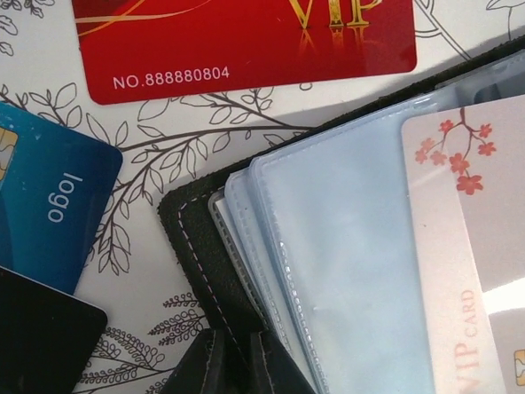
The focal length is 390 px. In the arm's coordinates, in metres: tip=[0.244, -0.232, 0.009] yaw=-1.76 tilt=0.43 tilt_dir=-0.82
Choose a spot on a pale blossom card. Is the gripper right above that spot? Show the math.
Pale blossom card: at (505, 157)
Where the gripper would land: (237, 348)
Offset right in the image: about 0.064 m
Offset up in the image: about 0.047 m
Image right, in the arm's axes = (cos(yaw), sin(yaw)) = (cos(-1.76), sin(-1.76)) = (-0.188, -0.982)
Image up, in the arm's axes = (-sin(yaw), cos(yaw)) = (0.982, -0.188)
Move = offset right * image right + offset up * image up = 0.064 * (-0.188, -0.982) + 0.047 * (0.982, -0.188) = (0.034, -0.072) m
New position = tip + move = (0.244, -0.232) + (0.034, -0.072) = (0.278, -0.304) m
Length of the move = sqrt(0.034^2 + (-0.072)^2) = 0.080 m
Lined up (within 0.02 m)? 0.080 >= 0.02, so no
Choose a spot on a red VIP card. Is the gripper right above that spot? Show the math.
Red VIP card: at (176, 48)
Where the gripper would land: (237, 348)
Offset right in the image: about -0.013 m
Offset up in the image: about 0.073 m
Image right, in the arm's axes = (cos(yaw), sin(yaw)) = (cos(-1.76), sin(-1.76)) = (-0.188, -0.982)
Image up, in the arm's axes = (-sin(yaw), cos(yaw)) = (0.982, -0.188)
Move = offset right * image right + offset up * image up = -0.013 * (-0.188, -0.982) + 0.073 * (0.982, -0.188) = (0.074, -0.001) m
New position = tip + move = (0.244, -0.232) + (0.074, -0.001) = (0.318, -0.233) m
Length of the move = sqrt(0.074^2 + (-0.001)^2) = 0.074 m
Lined up (within 0.02 m)? 0.074 >= 0.02, so no
